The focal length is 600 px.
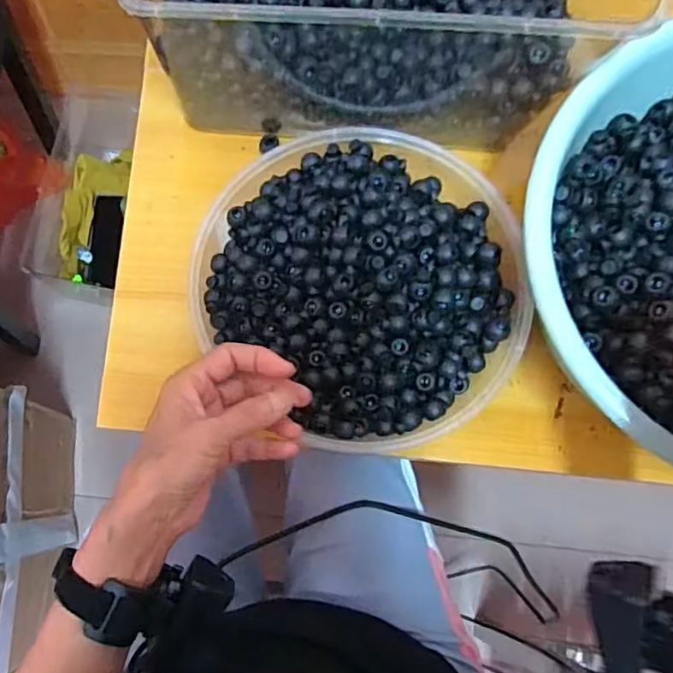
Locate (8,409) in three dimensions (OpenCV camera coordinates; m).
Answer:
(-0.385, 0.085, 0.632)

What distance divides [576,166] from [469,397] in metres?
0.166

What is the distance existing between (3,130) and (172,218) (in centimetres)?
65.3

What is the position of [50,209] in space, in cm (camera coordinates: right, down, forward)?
(-45.7, -20.1, 90.2)

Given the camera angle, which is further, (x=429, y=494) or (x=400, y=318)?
(x=429, y=494)

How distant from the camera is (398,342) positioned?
1.440 ft

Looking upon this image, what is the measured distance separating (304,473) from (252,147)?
270 millimetres

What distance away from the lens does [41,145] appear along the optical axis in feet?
3.141

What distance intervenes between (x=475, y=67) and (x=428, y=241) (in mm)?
111

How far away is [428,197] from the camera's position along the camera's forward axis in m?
0.463

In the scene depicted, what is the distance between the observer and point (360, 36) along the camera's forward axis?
45.7 cm

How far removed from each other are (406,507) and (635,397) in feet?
0.609

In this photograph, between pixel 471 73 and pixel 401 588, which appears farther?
pixel 401 588

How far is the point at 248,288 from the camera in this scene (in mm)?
428

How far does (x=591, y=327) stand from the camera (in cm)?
42.4

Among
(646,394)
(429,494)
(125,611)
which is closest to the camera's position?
(125,611)

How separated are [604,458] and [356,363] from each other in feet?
0.619

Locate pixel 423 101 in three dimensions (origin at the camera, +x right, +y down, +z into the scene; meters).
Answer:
(0.051, -0.156, 0.454)

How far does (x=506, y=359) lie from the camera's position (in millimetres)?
427

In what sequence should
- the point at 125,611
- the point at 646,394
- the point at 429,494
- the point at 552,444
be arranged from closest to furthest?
the point at 125,611, the point at 646,394, the point at 552,444, the point at 429,494

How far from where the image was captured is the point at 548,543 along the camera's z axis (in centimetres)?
89.7

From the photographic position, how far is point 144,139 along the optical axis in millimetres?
480
